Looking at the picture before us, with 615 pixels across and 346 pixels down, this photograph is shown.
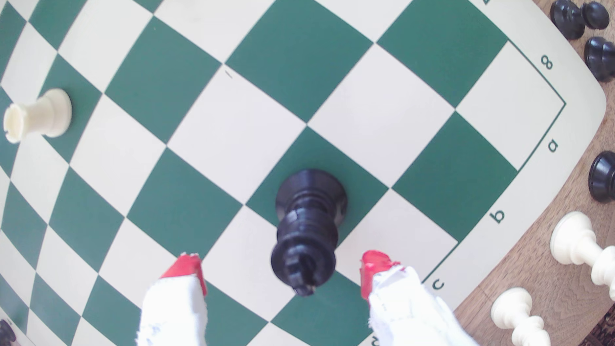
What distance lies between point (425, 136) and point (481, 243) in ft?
0.163

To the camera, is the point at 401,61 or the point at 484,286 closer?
the point at 401,61

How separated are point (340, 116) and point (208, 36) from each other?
0.055m

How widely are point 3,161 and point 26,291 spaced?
0.078 m

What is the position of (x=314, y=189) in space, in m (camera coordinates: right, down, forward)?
(0.002, 0.005, 0.130)

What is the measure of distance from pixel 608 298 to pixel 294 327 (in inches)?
6.82

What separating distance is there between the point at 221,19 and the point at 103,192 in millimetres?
84

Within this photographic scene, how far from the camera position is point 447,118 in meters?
0.135

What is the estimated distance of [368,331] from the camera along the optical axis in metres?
0.158

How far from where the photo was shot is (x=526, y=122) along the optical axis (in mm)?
133

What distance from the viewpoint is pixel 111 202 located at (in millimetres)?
149

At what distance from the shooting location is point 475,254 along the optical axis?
14.7 centimetres

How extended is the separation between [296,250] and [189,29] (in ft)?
0.285

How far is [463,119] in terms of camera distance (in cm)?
13.5

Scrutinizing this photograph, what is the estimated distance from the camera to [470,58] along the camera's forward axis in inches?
5.08

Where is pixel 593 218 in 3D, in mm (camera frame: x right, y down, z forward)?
(132, 20, 143)

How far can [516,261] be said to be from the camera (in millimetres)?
149

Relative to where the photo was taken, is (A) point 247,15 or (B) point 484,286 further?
(B) point 484,286

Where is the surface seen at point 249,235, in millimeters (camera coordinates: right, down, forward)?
(-22, 23, 149)

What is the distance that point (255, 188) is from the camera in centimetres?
14.4
